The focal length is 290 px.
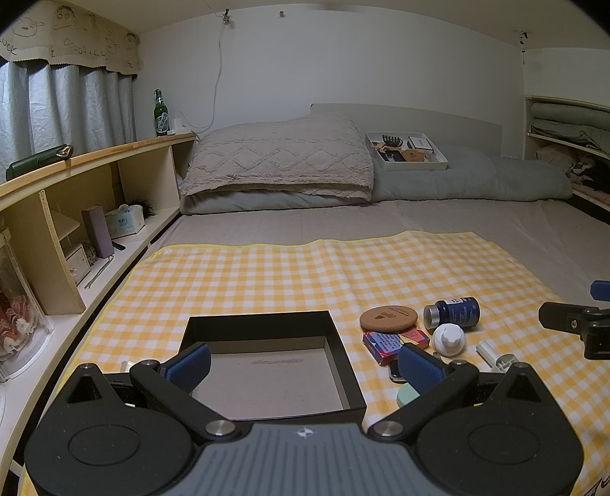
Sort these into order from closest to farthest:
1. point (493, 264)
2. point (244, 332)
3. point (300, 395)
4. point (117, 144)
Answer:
point (300, 395), point (244, 332), point (493, 264), point (117, 144)

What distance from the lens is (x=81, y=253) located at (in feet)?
1.803

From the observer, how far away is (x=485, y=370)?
0.346 metres

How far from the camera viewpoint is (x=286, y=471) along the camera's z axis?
0.151 feet

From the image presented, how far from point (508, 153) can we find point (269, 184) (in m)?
1.521

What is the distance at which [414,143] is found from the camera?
3.812 ft

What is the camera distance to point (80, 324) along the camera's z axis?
414 millimetres

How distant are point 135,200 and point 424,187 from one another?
1205mm

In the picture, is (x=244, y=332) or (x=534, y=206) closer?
(x=244, y=332)

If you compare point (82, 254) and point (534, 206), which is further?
point (534, 206)

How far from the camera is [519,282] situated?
0.542m

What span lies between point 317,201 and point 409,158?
472mm

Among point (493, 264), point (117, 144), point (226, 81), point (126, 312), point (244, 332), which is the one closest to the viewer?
point (244, 332)

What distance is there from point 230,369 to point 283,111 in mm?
1235

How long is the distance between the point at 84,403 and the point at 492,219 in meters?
1.188

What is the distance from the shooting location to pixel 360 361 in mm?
400

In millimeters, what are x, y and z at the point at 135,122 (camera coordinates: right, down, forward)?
(-857, -793, 1103)

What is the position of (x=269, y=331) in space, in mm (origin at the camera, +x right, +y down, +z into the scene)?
(-48, 77, 396)

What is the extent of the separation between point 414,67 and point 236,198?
114.6cm

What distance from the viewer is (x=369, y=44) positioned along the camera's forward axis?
40.56 inches

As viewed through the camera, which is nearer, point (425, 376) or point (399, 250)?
point (425, 376)

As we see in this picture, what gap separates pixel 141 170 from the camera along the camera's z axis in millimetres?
934

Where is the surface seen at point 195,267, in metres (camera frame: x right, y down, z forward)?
(-0.262, -0.025, 0.649)
